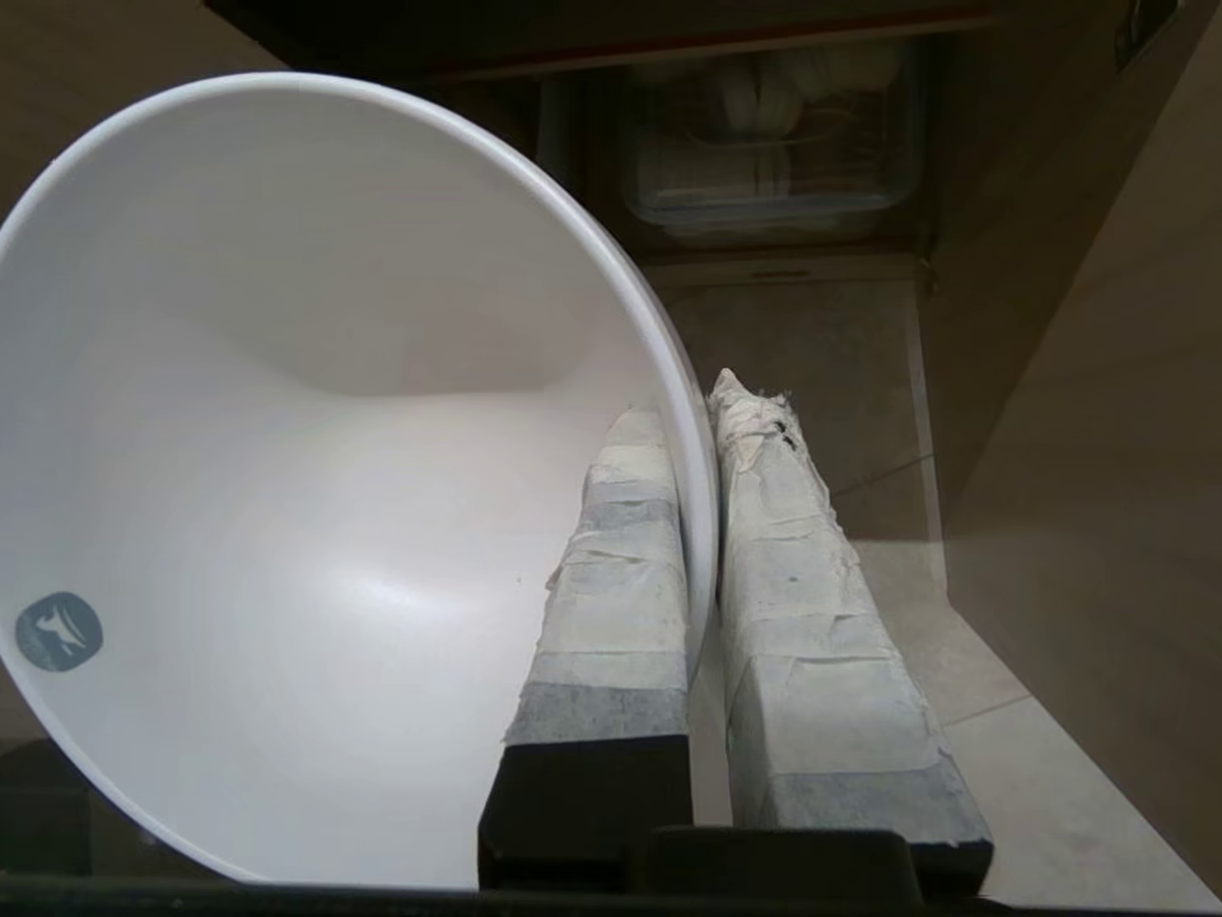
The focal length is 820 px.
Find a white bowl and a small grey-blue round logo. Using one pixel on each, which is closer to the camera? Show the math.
White bowl: pixel (316, 339), depth ≈ 16.7 cm
Small grey-blue round logo: pixel (56, 628), depth ≈ 14.2 cm
Depths: 14.2 < 16.7
Closer: small grey-blue round logo
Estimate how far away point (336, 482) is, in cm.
17.9
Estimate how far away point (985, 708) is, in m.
1.07
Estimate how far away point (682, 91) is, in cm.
86.7
